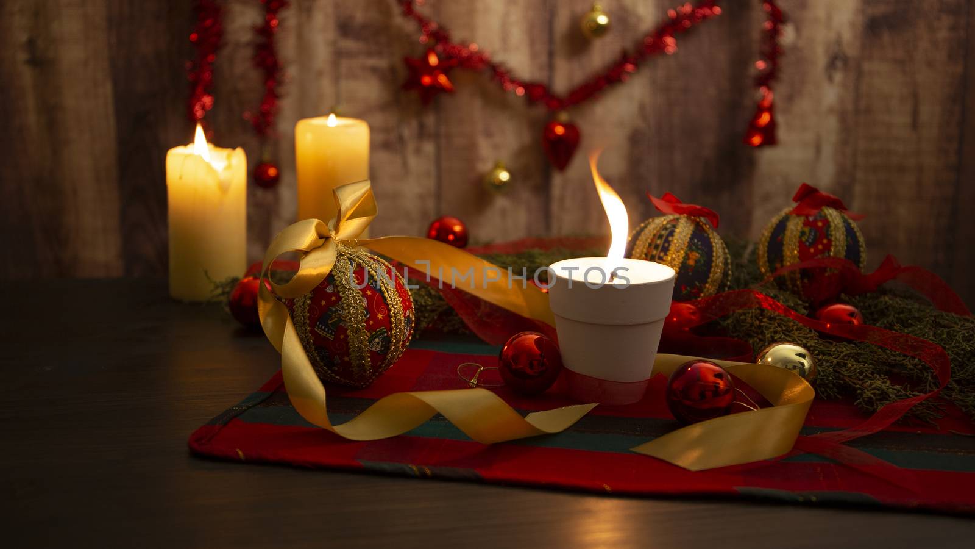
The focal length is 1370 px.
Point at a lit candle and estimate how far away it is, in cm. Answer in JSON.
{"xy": [609, 313], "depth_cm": 84.2}
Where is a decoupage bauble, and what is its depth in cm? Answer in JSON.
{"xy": [354, 319], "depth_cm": 87.3}
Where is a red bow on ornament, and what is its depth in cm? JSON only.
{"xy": [818, 201], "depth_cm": 107.6}
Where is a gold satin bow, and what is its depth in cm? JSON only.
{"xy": [485, 402], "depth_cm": 81.6}
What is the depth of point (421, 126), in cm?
149.6
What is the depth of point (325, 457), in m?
0.791
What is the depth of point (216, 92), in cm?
144.2
